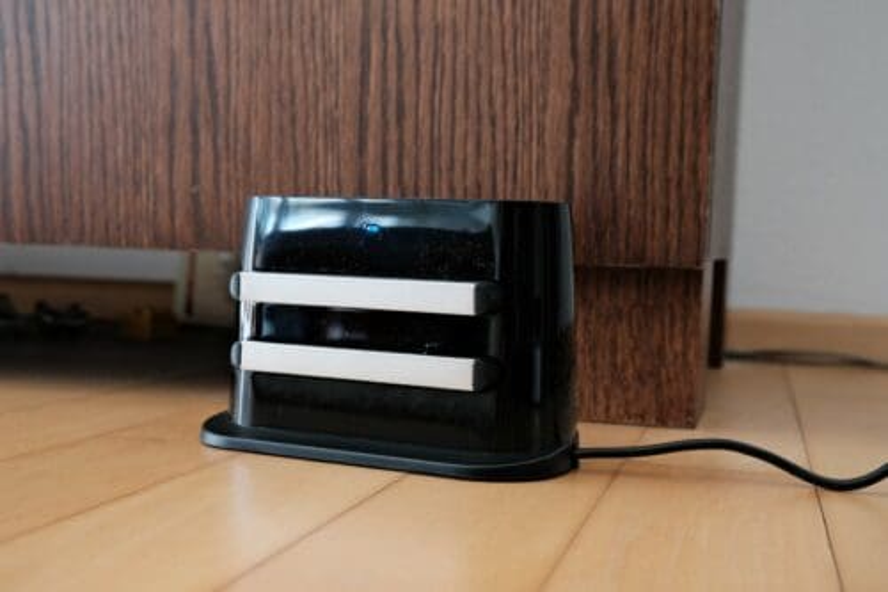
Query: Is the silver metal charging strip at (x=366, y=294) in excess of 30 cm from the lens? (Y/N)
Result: Y
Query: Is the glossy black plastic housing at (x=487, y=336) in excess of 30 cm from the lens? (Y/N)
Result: Y
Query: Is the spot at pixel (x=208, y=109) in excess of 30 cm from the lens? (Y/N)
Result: Y
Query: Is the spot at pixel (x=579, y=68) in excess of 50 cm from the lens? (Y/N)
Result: Y
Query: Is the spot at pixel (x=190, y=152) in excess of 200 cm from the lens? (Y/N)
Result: N
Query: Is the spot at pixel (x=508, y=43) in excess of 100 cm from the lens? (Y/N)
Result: N
